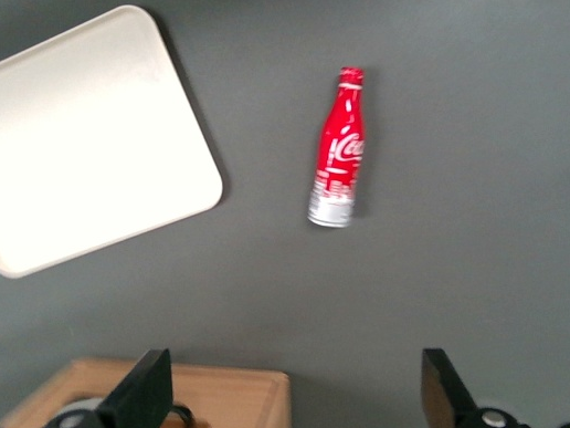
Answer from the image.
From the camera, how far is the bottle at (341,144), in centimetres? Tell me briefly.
From the lens, the bottle at (341,144) is about 48.7 cm away.

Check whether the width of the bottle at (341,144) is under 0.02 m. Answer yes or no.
no

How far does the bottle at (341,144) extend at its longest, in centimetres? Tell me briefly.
The length of the bottle at (341,144) is about 18.5 cm.

